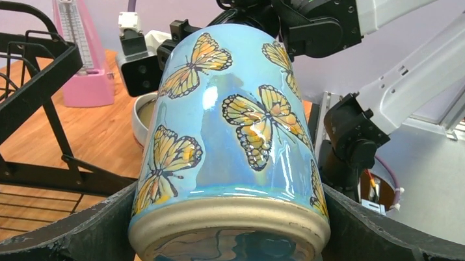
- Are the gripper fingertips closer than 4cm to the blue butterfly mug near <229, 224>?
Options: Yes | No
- No
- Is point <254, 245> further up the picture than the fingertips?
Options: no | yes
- no
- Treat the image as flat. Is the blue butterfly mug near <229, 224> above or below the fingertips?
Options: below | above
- below
